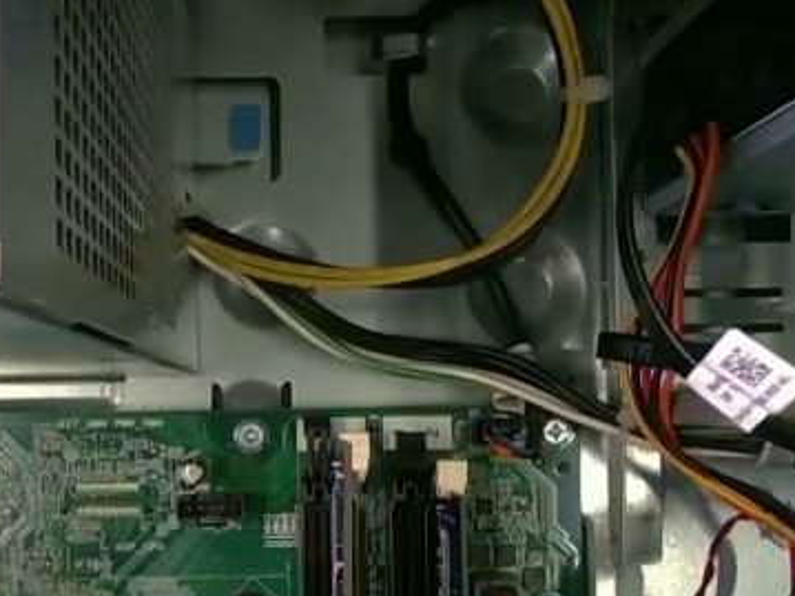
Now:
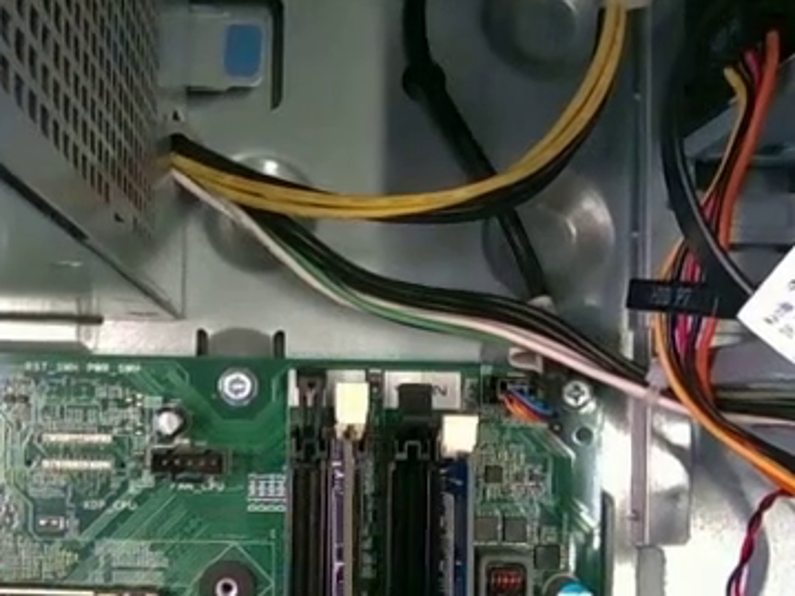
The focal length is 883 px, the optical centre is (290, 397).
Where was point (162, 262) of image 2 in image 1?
[181, 329]
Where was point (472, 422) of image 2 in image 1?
[463, 465]
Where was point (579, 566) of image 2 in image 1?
[563, 586]
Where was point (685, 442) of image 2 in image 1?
[656, 468]
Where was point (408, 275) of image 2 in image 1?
[400, 329]
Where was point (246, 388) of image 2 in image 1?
[259, 437]
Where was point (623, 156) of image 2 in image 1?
[591, 210]
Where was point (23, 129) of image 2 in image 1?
[91, 286]
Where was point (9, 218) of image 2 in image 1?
[74, 344]
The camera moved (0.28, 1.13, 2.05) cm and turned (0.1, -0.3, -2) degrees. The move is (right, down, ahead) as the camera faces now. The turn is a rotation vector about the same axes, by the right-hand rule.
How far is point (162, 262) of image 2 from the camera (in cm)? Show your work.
Match in image 1: (181, 329)
Lens distortion: small
Without the rotation = (181, 329) rotated by (-0.1, 0.3, 2) degrees = (188, 327)
Parallax in y = 327 - 262 = 65 px
Pixels from centre = 327 - 397 = -70 px
Depth = (focal length * move down - pixels from centre * move ahead) / parallax = (883 * 1.13 - (-70) * 2.05) / 65 = (997.79 - (-143.5)) / 65 = 1141.29 / 65 = 17.6 cm
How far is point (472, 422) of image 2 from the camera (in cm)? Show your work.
Match in image 1: (463, 465)
Lens distortion: small
Without the rotation = (463, 465) rotated by (-0.1, 0.3, 2) degrees = (465, 473)
Parallax in y = 473 - 422 = 51 px
Pixels from centre = 473 - 397 = 76 px
Depth = (focal length * move down - pixels from centre * move ahead) / parallax = (883 * 1.13 - 76 * 2.05) / 51 = (997.79 - 155.8) / 51 = 841.99 / 51 = 16.5 cm
